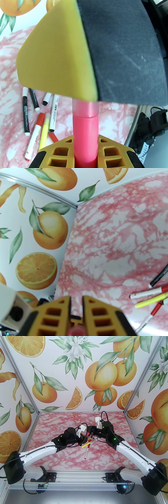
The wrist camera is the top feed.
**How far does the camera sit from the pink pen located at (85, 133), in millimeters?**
About 56 mm.

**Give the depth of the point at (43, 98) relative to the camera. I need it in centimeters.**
About 32.1 cm.

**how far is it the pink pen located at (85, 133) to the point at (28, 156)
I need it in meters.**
About 0.243 m.

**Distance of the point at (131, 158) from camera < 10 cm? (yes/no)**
Yes.

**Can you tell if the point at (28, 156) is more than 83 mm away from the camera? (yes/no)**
Yes.

